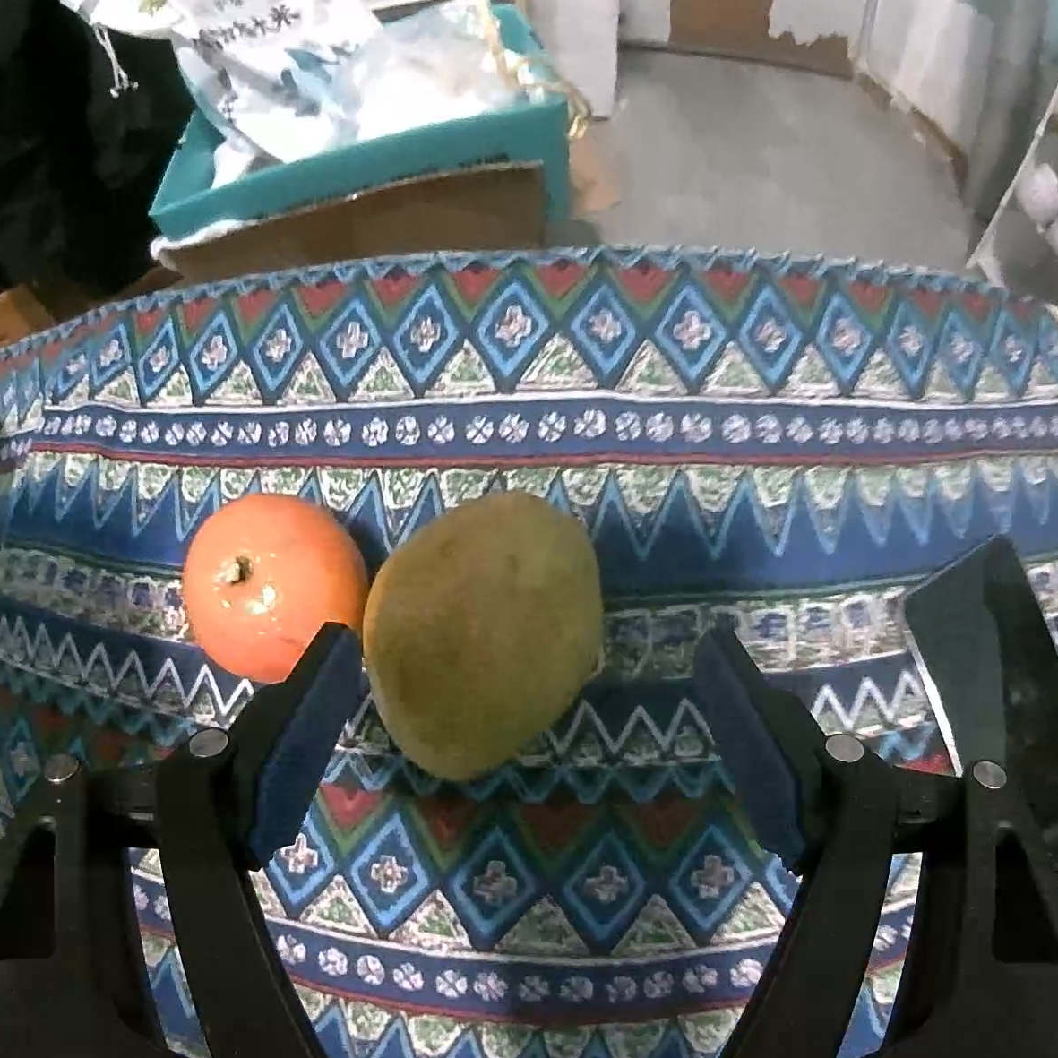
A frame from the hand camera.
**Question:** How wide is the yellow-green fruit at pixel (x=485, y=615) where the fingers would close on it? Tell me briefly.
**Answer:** I'd put it at 7.2 cm.

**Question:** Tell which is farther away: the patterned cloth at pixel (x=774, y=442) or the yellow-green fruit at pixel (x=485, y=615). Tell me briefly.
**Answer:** The patterned cloth sits farther back.

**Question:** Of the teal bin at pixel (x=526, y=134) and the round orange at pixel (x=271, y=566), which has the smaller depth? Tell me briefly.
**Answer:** The round orange, I think.

